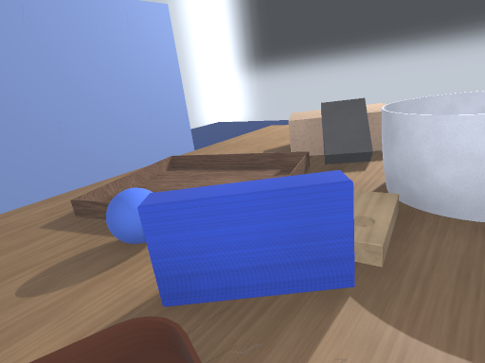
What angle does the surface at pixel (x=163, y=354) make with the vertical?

90°

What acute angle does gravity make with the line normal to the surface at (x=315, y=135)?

90°

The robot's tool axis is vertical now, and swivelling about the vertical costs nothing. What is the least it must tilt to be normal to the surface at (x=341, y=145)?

46°

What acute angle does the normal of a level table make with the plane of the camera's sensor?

18°

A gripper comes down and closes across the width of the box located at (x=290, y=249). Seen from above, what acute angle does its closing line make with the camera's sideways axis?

87°

